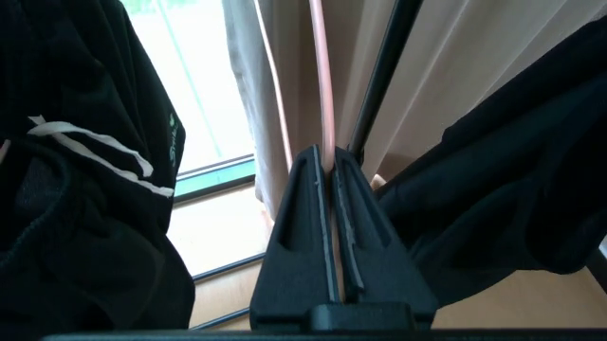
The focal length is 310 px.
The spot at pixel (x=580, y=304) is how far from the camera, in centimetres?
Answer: 109.8 centimetres, roughly.
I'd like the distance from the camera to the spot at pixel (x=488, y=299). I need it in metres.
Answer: Close to 1.102 metres.
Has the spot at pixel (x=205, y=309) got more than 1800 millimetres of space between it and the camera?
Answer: nope
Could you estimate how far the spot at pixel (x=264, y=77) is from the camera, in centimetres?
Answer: It's about 55.0 centimetres away.
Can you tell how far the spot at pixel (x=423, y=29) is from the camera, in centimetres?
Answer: I'd estimate 53.5 centimetres.
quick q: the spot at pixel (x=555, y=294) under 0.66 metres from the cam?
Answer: nope
